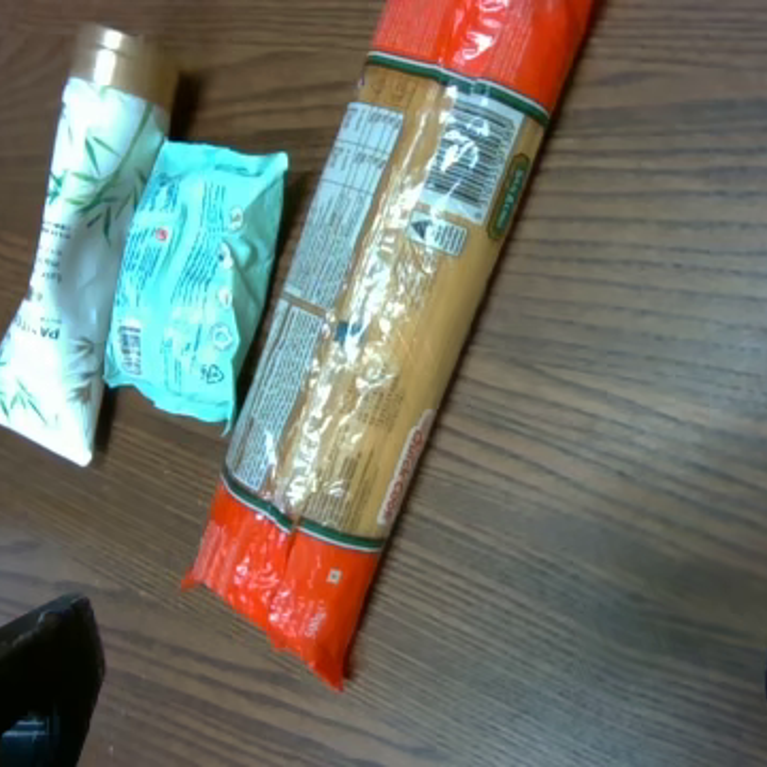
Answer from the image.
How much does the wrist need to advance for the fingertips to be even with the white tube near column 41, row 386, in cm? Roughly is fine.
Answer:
The approach depth from the fingertips to the white tube near column 41, row 386 is about 24 cm.
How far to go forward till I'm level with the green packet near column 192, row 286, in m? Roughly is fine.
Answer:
Projected onto the approach axis, the distance from the fingertips to the green packet near column 192, row 286 comes to 0.23 m.
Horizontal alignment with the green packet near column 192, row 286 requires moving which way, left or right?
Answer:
Relative to the end effector, the green packet near column 192, row 286 falls on the left.
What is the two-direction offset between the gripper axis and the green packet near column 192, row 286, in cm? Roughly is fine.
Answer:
The sideways and vertical offset from the gripper's axis to the green packet near column 192, row 286 is 11 cm left and 2 cm down.
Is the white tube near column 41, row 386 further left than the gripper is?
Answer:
yes
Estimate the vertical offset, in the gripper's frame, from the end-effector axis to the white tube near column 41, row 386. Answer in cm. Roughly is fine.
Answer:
The TCP, moving up or down in the gripper's frame to center on the white tube near column 41, row 386, needs to go 8 cm down.
